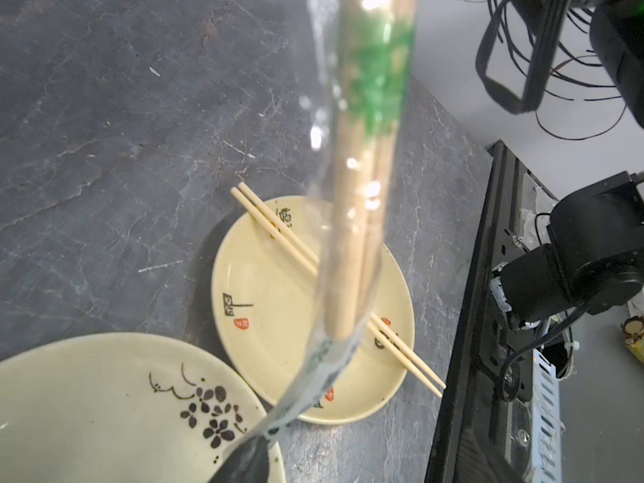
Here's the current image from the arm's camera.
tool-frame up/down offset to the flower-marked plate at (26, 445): Down 43 mm.
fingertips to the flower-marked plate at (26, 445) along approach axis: 30 mm.
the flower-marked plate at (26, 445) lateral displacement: Left 135 mm.
